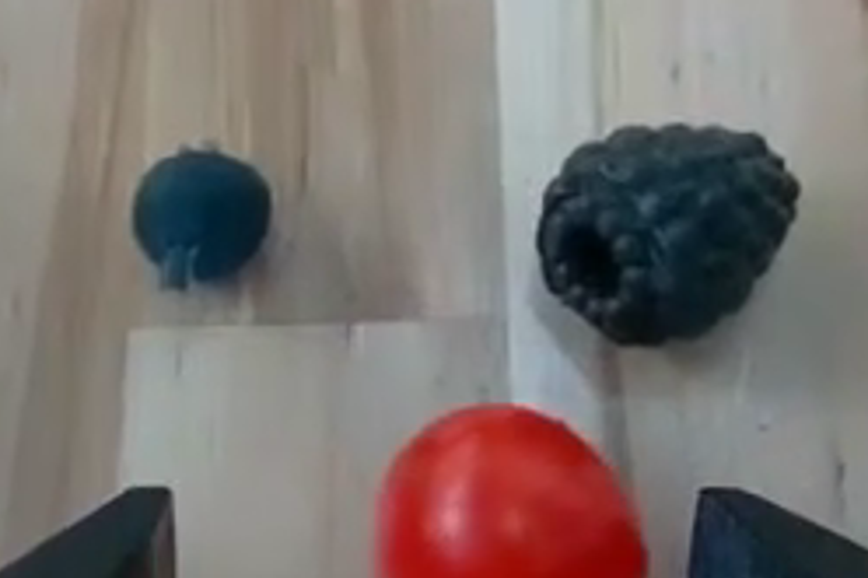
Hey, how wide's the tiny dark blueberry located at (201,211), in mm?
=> 15 mm.
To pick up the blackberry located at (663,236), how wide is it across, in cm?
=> 2.5 cm.
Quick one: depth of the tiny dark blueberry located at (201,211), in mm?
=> 124 mm.
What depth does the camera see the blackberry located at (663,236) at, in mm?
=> 108 mm.
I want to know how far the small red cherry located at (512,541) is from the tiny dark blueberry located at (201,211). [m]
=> 0.049 m.
